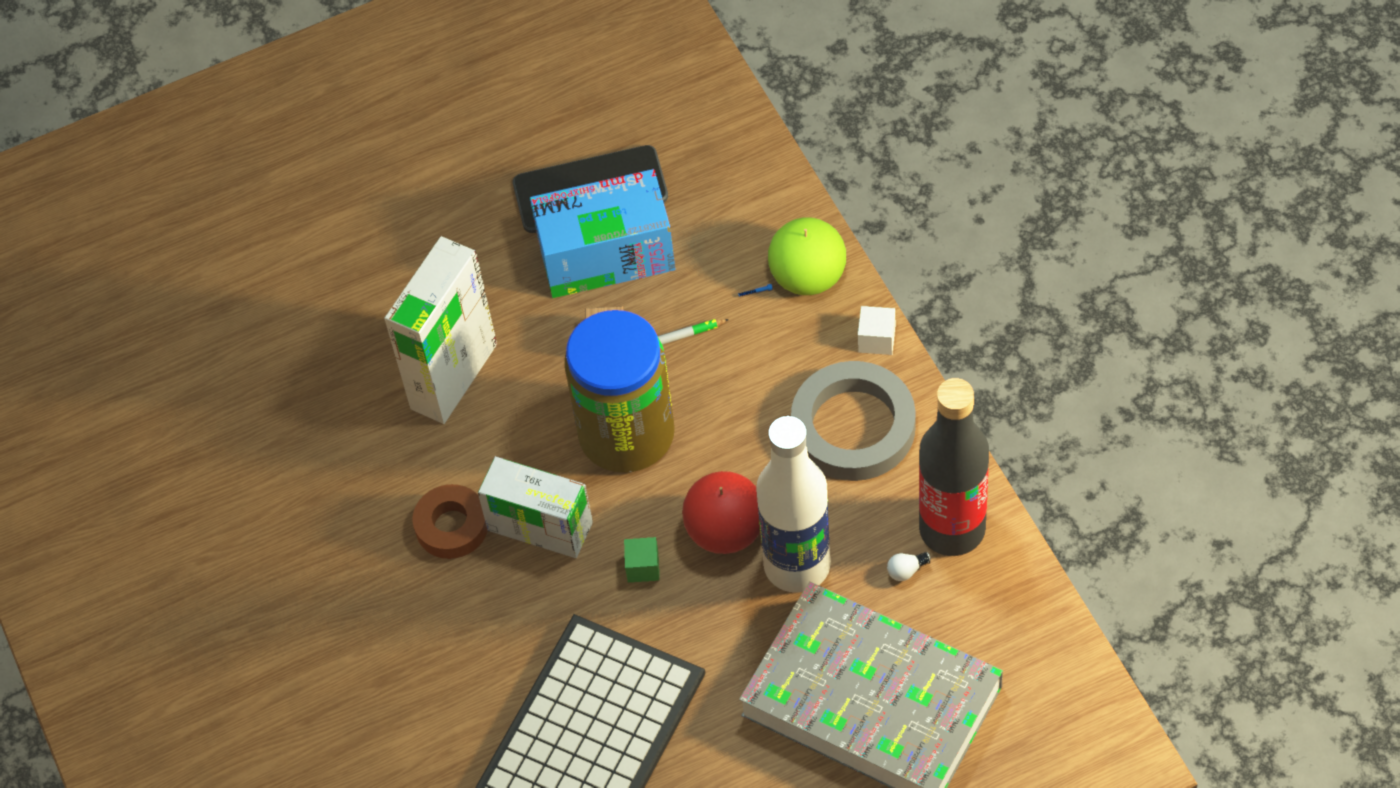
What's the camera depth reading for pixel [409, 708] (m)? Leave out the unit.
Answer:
2.55
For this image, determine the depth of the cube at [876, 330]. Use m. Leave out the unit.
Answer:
2.69
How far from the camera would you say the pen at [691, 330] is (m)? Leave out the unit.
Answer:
2.73
